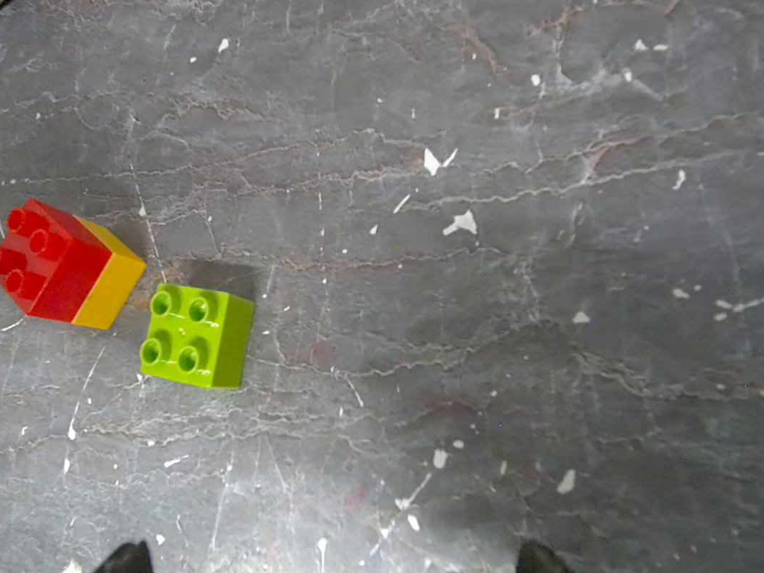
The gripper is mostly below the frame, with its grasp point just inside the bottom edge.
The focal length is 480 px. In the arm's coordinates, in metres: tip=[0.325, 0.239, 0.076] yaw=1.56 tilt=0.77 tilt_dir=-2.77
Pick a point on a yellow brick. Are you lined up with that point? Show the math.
Yellow brick: at (122, 272)
Where the gripper would land if it went straight down: (410, 509)
Offset right in the picture ≈ -0.116 m
Offset up in the picture ≈ 0.079 m
Picture right, in the arm's axes = (cos(yaw), sin(yaw)) = (cos(1.56), sin(1.56)) = (0.011, 1.000)
Picture up, in the arm's axes = (-sin(yaw), cos(yaw)) = (-1.000, 0.011)
Move = offset right × picture right + offset up × picture up = -0.116 × (0.011, 1.000) + 0.079 × (-1.000, 0.011) = (-0.080, -0.115) m
Target = tip + move = (0.325, 0.239) + (-0.080, -0.115) = (0.245, 0.124) m
Length of the move = √((-0.080)² + (-0.115)²) = 0.140 m
Lined up (within 0.02 m)? 0.140 ≥ 0.02, so no
